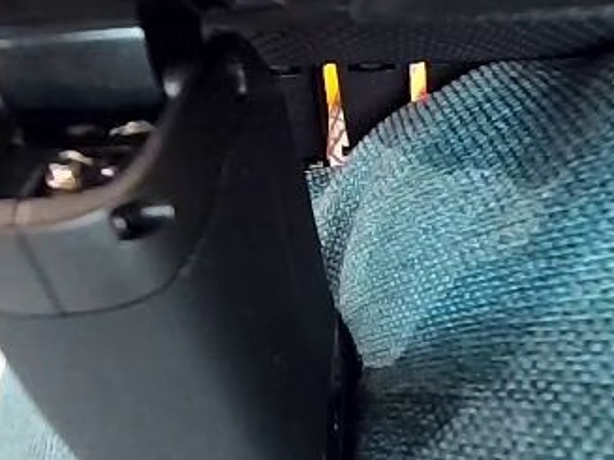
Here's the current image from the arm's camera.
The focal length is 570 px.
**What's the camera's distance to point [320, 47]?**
around 0.070 metres

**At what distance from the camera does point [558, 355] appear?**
around 0.061 metres

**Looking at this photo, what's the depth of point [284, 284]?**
around 0.067 metres

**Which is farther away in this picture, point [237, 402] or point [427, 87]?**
point [427, 87]

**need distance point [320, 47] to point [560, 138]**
around 0.034 metres

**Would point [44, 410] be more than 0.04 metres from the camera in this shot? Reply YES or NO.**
YES

